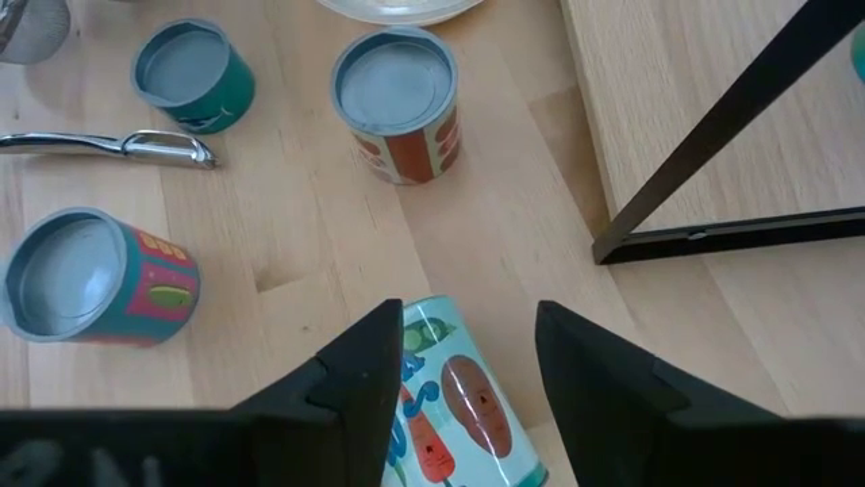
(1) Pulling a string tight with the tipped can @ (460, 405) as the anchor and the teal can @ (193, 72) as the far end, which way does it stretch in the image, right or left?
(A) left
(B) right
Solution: (A) left
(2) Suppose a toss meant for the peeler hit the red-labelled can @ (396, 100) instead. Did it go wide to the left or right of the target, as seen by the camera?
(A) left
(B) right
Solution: (B) right
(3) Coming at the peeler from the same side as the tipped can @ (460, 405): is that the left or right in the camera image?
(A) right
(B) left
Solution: (A) right
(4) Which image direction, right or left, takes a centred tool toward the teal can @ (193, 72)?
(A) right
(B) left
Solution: (B) left
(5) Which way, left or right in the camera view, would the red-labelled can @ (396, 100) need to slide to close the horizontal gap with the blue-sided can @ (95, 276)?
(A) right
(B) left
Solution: (B) left
